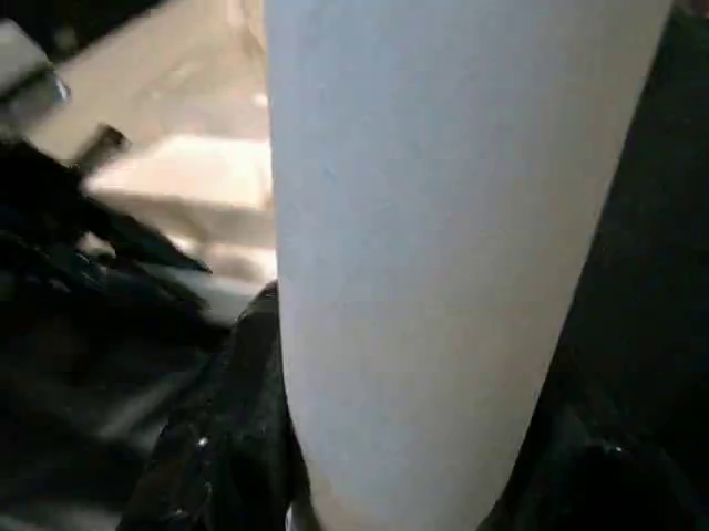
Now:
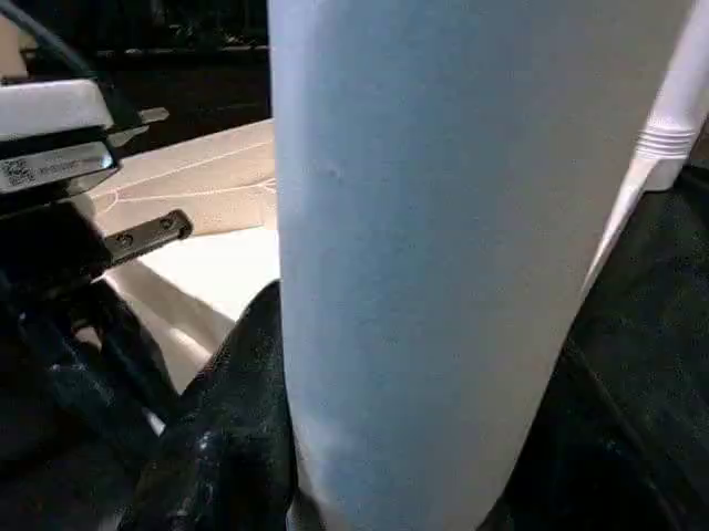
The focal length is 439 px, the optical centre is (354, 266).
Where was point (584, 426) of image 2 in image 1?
on the gripper
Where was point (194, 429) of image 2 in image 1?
on the gripper
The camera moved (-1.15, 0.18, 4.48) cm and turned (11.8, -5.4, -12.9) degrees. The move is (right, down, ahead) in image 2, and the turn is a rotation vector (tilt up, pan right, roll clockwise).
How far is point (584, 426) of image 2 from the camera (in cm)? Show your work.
Match in image 1: it moves with the camera, so can't triangulate
Depth ≈ 6.1 cm
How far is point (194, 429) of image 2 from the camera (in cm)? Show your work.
Match in image 1: it moves with the camera, so can't triangulate
Depth ≈ 5.7 cm
